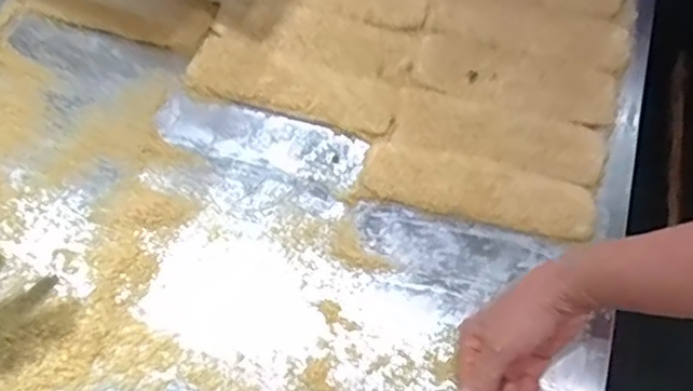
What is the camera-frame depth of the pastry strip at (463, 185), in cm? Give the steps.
Opposite edges: (365, 163), (595, 216)
True span across the line of sight ≈ 21.5 cm
Apparent span = sqrt((595 - 365)^2 + (216 - 163)^2) = 236 px
Focal length ≈ 640 px
Distance = focal length * true span / apparent span = 640 * 21.5 / 236 = 58.3 cm
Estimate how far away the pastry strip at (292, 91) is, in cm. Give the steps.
Opposite edges: (190, 61), (395, 113)
True span across the line of sight ≈ 20.4 cm
Apparent span = sqrt((395 - 190)^2 + (113 - 61)^2) = 211 px
Distance = focal length * true span / apparent span = 640 * 20.4 / 211 = 61.9 cm
